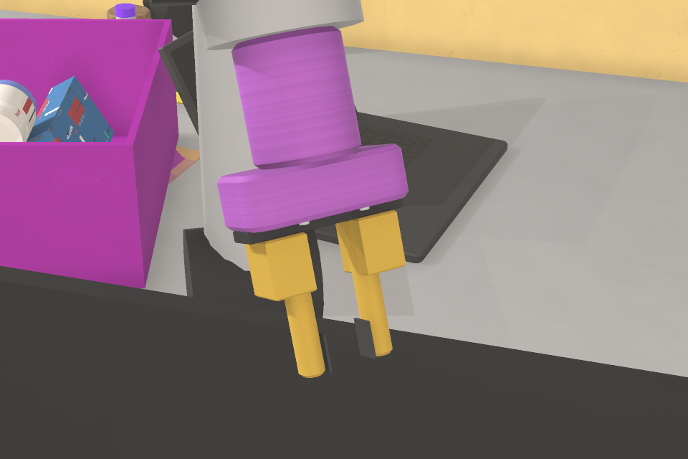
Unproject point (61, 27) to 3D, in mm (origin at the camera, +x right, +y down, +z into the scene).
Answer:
(-375, -268, 1383)

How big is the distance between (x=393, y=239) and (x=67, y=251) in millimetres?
648

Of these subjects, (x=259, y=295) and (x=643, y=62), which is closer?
(x=259, y=295)

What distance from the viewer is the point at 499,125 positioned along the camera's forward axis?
1.535 m

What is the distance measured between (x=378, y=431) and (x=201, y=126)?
0.935 feet

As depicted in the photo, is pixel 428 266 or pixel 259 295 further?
pixel 428 266

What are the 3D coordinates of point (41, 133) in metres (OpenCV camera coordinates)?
(-0.360, -0.114, 1.237)

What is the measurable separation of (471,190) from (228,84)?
57.2cm

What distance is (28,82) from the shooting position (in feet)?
4.652

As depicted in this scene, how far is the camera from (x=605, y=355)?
1.042m

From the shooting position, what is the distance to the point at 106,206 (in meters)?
1.077

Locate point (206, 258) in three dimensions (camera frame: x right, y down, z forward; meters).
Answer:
(-0.118, 0.025, 0.892)

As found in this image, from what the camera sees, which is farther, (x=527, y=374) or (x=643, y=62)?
(x=643, y=62)

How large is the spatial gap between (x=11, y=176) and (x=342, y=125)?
64.3 cm

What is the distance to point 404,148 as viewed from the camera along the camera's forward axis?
56.19 inches

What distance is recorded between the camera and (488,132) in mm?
1514

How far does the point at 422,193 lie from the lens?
4.314ft

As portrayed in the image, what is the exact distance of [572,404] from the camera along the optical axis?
2.442ft

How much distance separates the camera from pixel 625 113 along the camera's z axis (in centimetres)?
158.5

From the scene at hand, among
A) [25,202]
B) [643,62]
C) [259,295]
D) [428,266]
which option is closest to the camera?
[259,295]

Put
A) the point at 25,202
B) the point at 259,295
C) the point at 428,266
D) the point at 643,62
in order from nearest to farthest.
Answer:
the point at 259,295 → the point at 25,202 → the point at 428,266 → the point at 643,62

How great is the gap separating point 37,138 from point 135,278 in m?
0.244

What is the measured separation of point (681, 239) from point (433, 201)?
0.301m
